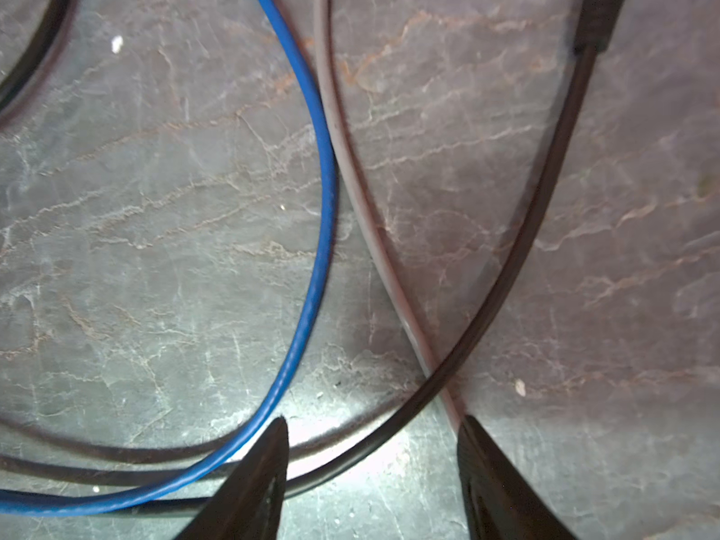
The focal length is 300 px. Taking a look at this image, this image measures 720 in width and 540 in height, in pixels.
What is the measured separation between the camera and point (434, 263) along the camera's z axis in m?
0.125

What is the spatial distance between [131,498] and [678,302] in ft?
0.785

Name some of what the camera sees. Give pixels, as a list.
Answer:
- grey cable (364, 210)
- black cable (527, 243)

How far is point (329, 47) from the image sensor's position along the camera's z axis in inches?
5.11

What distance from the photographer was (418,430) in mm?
128

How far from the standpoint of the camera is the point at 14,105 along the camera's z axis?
0.157 m

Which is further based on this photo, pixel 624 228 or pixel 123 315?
pixel 123 315

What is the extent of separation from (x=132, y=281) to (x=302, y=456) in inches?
4.37

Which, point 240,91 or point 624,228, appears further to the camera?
point 240,91

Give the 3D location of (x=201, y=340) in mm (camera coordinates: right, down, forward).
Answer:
(-73, 30, 144)

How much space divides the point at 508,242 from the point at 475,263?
1.5 cm

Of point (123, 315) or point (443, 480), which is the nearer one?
point (443, 480)

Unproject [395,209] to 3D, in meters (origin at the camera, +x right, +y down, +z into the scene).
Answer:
(0.015, -0.024, 0.127)

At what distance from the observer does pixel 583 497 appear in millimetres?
118

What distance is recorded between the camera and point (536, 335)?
120 millimetres

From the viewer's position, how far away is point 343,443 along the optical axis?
0.134 metres

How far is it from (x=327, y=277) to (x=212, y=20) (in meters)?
0.123

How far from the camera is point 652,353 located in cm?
11.3
